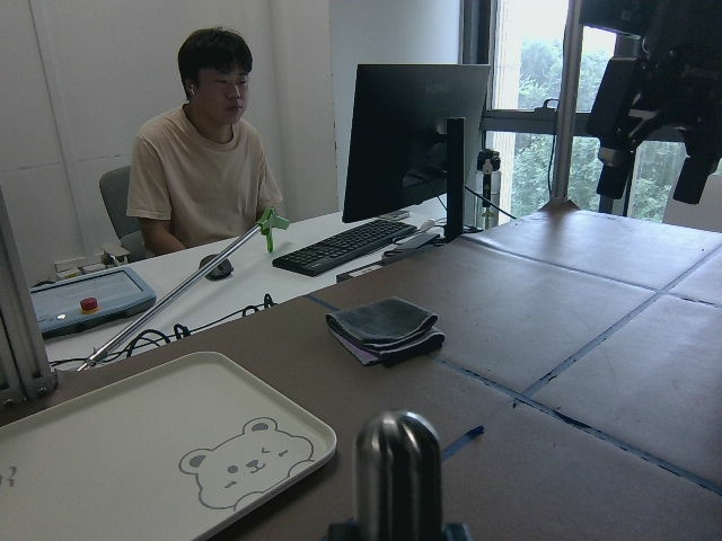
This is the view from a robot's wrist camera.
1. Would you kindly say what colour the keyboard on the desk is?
The keyboard is black.
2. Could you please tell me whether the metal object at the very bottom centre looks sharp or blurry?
Somewhat blurry.
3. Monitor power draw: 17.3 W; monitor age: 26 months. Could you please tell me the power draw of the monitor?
The monitor's power draw is 17.3 W.
4. I'm checking: the person near (x=203, y=159) further than 300 centimetres from the camera? Reply YES or NO.
NO
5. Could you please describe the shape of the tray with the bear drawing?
Rectangular with rounded corners.
